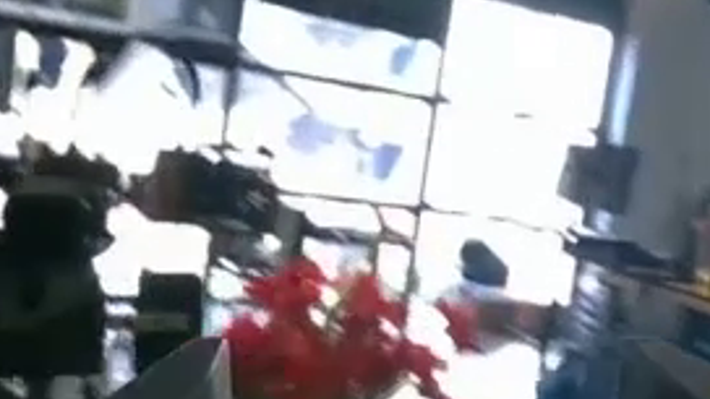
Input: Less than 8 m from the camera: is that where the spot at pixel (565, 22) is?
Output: Yes
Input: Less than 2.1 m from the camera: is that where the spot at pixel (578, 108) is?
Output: No
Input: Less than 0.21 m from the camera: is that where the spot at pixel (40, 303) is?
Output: No
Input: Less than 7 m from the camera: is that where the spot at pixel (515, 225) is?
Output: Yes
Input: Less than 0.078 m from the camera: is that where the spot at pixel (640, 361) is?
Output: No
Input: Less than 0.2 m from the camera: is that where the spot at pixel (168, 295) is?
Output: No
